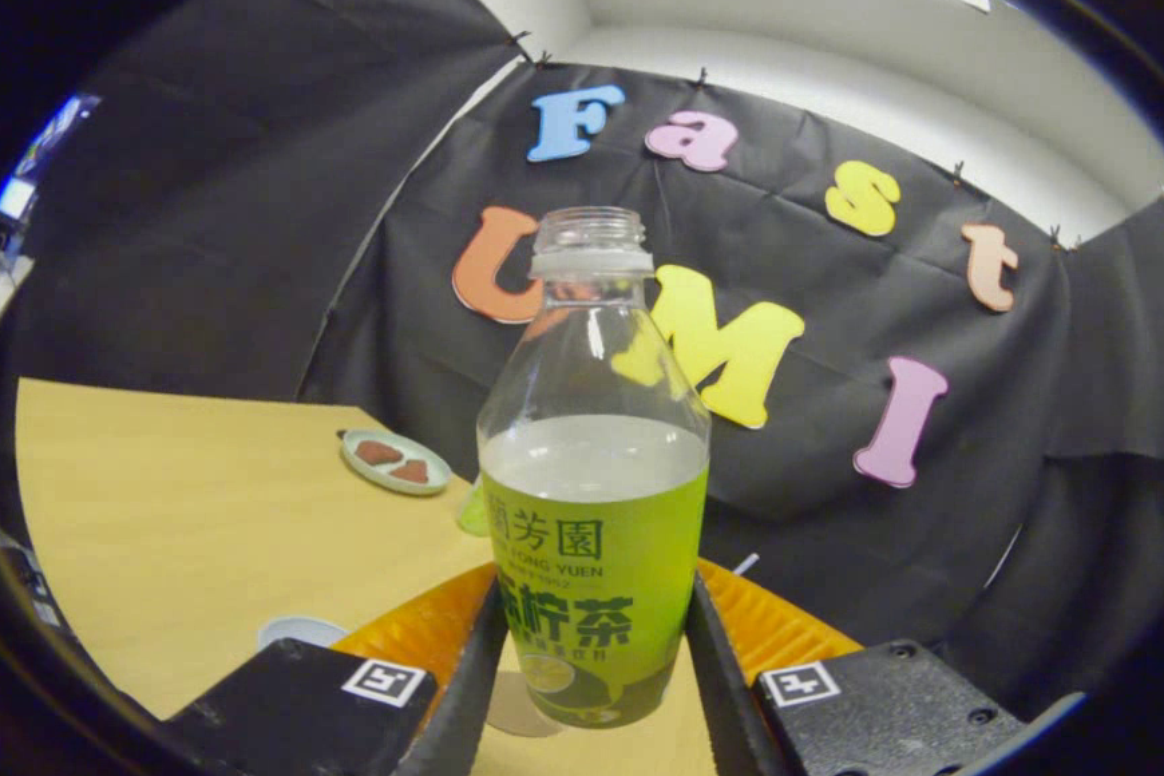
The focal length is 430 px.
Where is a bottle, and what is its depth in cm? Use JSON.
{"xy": [593, 422], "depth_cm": 9.6}
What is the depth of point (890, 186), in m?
0.791
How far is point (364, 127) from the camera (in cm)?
79.7
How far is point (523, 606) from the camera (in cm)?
10.2
